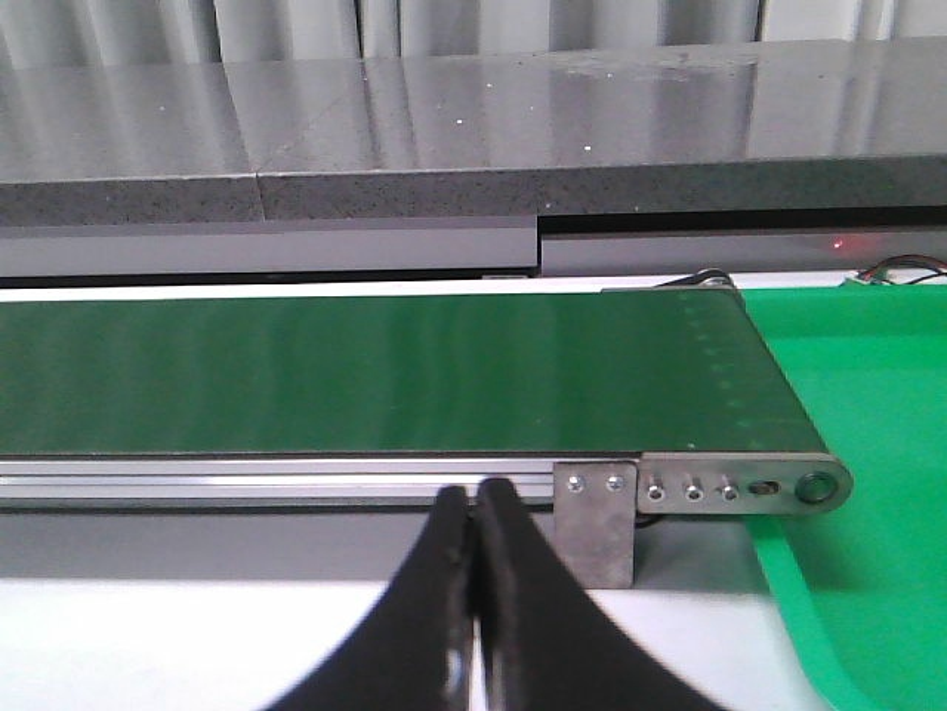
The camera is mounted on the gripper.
To grasp the metal bracket, what opening width is needed?
=> ~0.033 metres
At what distance from the camera does the metal bracket appear?
=> ~0.297 metres
